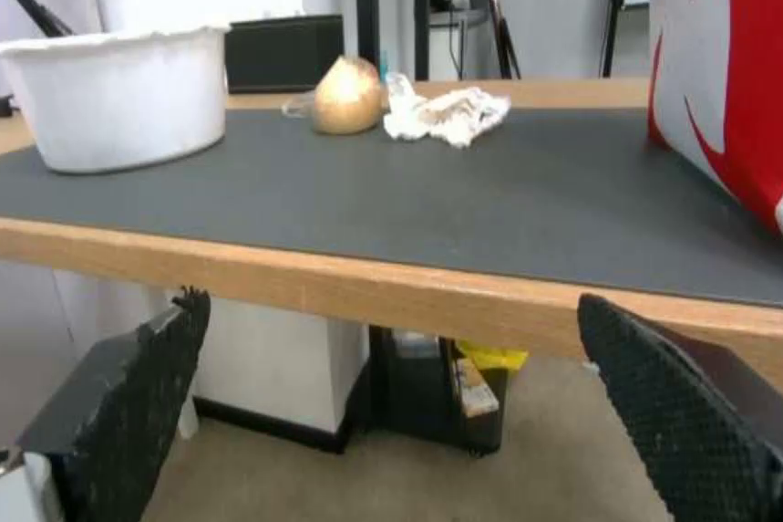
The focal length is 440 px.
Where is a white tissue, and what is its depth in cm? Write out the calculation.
Location: (459, 115)
Endpoints: (389, 104), (497, 125)
Span in the image = √((497 − 389)² + (125 − 104)²) = 110 px
Physical span ≈ 11.6 cm
Depth = focal length × physical span ÷ span in the image = 440 × 11.6 ÷ 110 = 46.4 cm
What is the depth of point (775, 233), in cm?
23.9
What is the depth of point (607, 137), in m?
0.420
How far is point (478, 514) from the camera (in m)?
1.077
